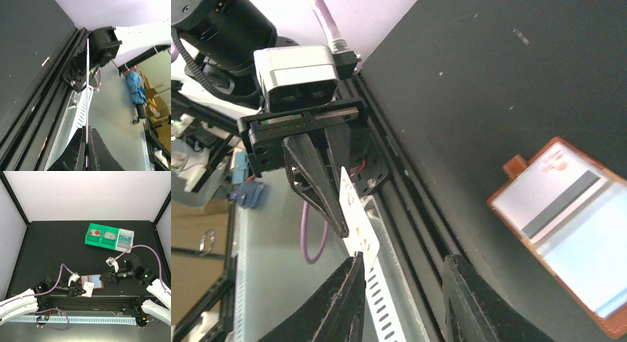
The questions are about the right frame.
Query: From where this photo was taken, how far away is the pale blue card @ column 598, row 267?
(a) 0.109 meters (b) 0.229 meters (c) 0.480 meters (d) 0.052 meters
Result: b
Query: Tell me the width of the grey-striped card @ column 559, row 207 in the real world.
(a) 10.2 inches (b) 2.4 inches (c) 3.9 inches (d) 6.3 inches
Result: b
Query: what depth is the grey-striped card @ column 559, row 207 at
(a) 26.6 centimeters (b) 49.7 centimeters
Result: a
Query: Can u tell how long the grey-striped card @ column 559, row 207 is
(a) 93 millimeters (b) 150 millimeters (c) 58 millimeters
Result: a
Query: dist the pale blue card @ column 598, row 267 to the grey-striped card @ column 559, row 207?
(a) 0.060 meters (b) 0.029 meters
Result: a
